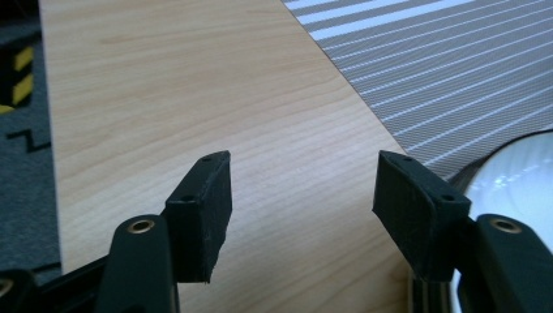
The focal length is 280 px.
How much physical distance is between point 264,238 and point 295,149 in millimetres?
57

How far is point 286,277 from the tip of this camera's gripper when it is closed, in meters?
0.054

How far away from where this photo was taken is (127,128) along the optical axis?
0.172 metres

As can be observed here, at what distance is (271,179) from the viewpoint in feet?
0.527

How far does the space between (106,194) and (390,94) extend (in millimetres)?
191

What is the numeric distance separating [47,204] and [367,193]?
952 millimetres

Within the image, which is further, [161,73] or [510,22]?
[510,22]

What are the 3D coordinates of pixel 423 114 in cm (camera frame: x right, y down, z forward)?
(10.0, -3.0, 19.4)

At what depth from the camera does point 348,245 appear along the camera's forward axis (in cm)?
14.4

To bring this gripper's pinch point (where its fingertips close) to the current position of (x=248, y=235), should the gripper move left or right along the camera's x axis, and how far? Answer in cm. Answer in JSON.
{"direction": "left", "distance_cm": 2.4}

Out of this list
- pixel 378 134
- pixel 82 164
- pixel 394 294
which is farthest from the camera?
pixel 378 134

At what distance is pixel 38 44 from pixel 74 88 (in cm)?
127.5

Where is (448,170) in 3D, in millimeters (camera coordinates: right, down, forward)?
(104, 8, 172)

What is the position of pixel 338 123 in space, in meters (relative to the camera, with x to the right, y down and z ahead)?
(0.040, -0.022, 0.185)

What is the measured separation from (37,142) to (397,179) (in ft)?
3.726

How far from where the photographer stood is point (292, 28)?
9.22 inches

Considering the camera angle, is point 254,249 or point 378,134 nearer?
point 254,249

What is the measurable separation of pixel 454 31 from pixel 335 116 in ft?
0.513

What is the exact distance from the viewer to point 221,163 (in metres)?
0.088

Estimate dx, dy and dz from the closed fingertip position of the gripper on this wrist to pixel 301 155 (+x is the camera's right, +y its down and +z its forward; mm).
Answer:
(5, -8, 57)

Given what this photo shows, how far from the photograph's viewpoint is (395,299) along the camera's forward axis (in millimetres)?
132

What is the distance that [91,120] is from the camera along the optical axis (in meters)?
0.173

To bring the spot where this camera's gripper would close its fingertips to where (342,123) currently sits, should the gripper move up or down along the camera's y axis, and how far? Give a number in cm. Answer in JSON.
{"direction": "up", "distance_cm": 3.0}

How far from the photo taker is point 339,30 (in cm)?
23.7

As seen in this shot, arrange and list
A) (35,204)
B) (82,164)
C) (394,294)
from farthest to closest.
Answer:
(35,204) → (82,164) → (394,294)

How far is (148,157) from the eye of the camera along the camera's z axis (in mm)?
162

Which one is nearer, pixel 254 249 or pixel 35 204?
pixel 254 249
